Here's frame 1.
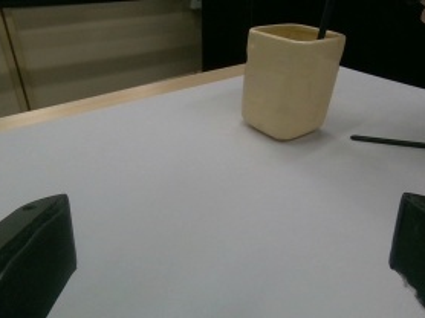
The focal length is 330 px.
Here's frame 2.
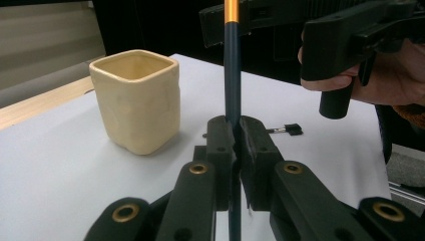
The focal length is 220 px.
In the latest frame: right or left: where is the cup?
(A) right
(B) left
B
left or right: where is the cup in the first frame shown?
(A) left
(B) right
B
